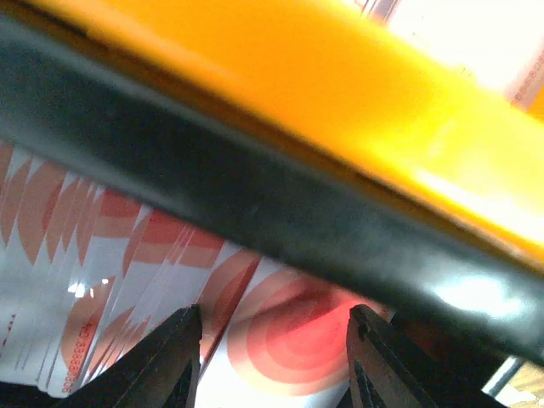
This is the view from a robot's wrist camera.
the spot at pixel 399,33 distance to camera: 8.0 cm
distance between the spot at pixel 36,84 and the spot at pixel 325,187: 5.3 cm
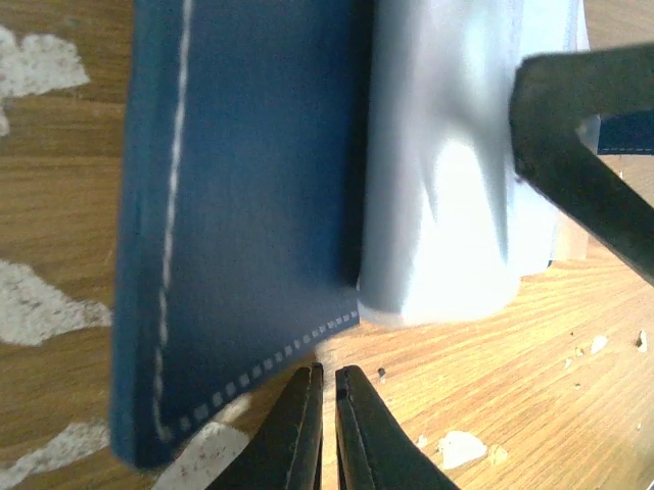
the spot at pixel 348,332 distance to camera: 10.4 cm
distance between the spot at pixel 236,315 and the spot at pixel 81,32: 5.8 cm
